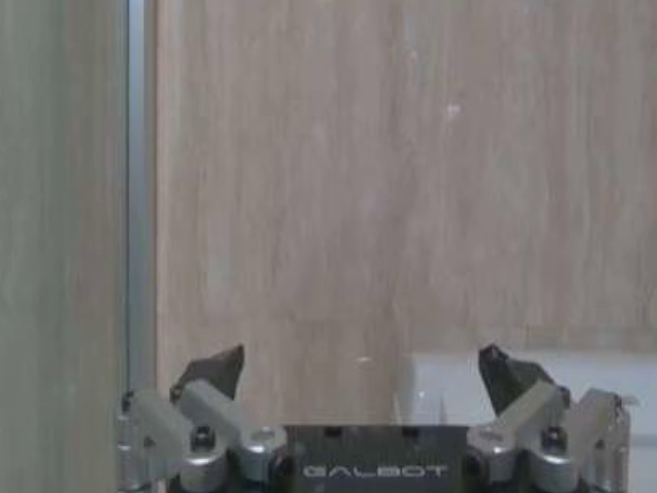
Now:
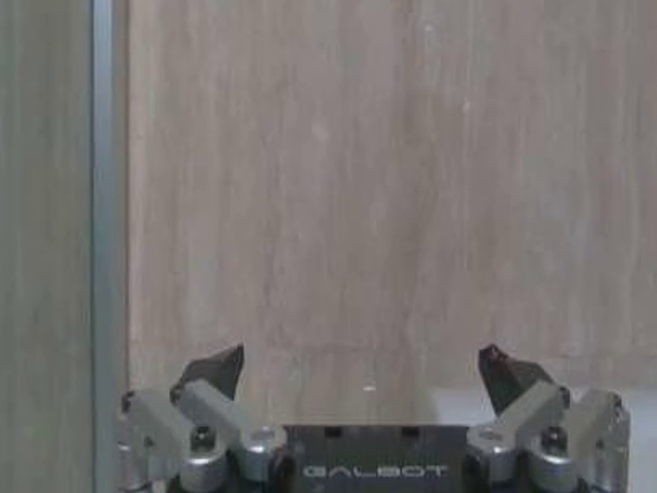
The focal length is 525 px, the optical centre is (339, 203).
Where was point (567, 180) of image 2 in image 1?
[529, 178]
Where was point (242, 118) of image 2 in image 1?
[253, 127]
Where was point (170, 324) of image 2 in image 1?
[191, 301]
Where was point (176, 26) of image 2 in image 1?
[196, 49]
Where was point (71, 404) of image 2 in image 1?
[110, 368]
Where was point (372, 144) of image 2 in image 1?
[362, 148]
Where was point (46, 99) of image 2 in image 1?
[88, 111]
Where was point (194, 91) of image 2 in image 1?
[211, 104]
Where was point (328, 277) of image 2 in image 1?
[326, 261]
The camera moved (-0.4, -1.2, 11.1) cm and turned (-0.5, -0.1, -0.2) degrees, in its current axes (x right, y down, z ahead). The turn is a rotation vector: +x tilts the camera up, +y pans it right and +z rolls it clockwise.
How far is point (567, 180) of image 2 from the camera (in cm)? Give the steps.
Match in image 1: (529, 178)
Lens distortion: small
Without the rotation = (529, 178) rotated by (0.5, 0.1, 0.2) degrees = (530, 174)
Shift in x = 530 - 567 = -37 px
Pixels from centre = 530 - 339 = 191 px
Depth = (focal length * move right - pixels from centre * move ahead) / shift = (525 * (-0.4) - 191 * 11.1) / (-37) = (-210 - 2120.1) / (-37) = -2330.1 / (-37) = 63.0 cm
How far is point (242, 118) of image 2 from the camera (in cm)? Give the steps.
Match in image 1: (253, 127)
Lens distortion: small, but non-square pixels can throw off triangulation
Depth by eye: about 63.1 cm
